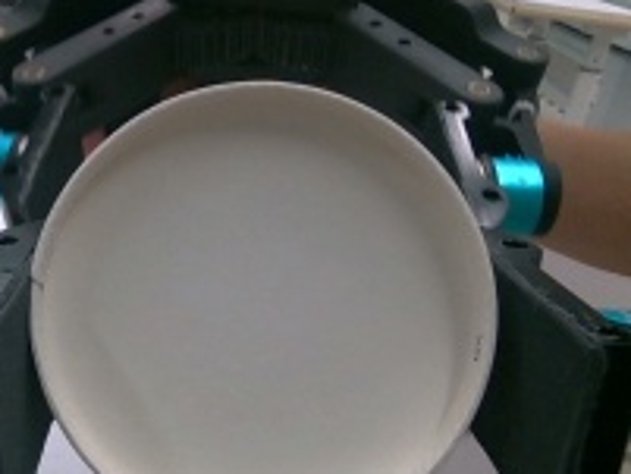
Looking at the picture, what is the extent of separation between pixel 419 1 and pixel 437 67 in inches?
1.18

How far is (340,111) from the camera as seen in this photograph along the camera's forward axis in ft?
0.27

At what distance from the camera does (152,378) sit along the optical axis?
0.08 m

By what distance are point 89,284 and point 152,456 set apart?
2.1cm

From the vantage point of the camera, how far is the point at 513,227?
141 millimetres

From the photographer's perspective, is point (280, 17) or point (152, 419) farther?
point (280, 17)

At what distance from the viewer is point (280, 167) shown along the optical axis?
81 millimetres

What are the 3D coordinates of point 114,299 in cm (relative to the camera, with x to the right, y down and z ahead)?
(-2.4, 0.7, 7.8)

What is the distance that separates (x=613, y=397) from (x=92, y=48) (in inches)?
4.86

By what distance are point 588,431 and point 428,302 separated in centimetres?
2.0

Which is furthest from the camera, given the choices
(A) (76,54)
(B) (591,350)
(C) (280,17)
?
(C) (280,17)

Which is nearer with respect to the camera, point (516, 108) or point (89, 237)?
point (89, 237)

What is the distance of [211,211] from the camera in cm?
8.0

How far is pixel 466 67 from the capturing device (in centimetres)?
15.9

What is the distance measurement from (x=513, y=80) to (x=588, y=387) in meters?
0.11

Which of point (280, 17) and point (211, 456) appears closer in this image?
point (211, 456)

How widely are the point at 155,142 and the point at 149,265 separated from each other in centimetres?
1.4

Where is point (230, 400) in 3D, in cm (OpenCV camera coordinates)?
(-1.0, 1.9, 7.8)

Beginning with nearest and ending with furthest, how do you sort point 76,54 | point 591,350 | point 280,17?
point 591,350 → point 76,54 → point 280,17

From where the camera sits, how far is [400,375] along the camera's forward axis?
8.0 cm

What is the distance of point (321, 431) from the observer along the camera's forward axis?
0.258 ft

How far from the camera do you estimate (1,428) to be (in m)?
0.07

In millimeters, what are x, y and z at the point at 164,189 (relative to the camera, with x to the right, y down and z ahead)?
(-18, -6, 79)
